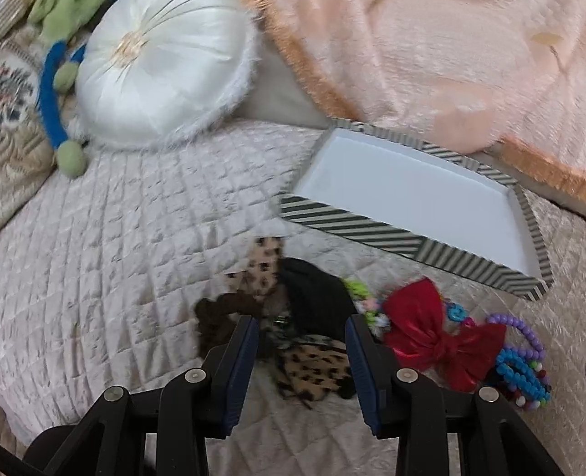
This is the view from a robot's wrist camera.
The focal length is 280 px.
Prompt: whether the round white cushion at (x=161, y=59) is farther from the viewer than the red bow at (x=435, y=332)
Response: Yes.

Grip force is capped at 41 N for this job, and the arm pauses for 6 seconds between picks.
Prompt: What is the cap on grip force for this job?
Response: The grip force is capped at 41 N.

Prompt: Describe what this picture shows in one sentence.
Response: Dark gripper fingers reach towards a pile of hair accessories and beads on a pale quilted cover, with an open white box with striped sides and a round white cushion behind.

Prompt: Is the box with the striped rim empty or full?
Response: It looks empty

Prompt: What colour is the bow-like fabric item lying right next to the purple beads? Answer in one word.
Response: Red

